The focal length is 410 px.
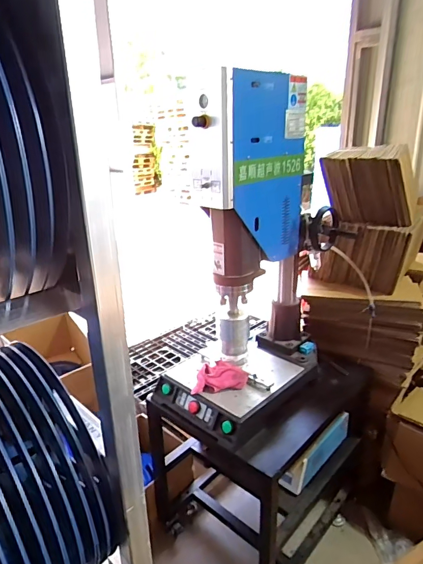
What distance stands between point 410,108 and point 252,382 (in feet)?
5.42

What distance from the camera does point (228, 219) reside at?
3.712 feet

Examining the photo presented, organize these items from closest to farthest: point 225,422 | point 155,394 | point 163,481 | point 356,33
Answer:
point 225,422, point 155,394, point 163,481, point 356,33

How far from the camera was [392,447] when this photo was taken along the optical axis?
1487 mm

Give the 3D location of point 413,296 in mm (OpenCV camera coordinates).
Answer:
(764, 55, 1541)

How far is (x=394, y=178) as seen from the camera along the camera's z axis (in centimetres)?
136.0

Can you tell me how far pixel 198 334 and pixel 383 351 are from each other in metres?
1.42

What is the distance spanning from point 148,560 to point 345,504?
1374mm

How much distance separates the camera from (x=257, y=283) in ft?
8.35

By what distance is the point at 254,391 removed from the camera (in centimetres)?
128.3

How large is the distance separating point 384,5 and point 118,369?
8.051 feet

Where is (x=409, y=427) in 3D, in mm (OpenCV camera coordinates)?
(673, 495, 1381)

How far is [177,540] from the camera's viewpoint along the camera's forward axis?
1564mm

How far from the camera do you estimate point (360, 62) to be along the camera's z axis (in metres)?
2.36

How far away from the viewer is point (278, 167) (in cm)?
120.3

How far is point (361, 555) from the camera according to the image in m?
1.60

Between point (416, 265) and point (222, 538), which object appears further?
point (416, 265)

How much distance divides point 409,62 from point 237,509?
2.22m

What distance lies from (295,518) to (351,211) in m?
1.03

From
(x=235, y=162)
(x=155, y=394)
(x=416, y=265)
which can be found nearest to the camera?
(x=235, y=162)

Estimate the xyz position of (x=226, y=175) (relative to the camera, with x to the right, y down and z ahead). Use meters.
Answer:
(0.039, -0.278, 1.065)

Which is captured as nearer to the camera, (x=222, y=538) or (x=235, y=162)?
(x=235, y=162)

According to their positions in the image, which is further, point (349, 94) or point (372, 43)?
point (349, 94)
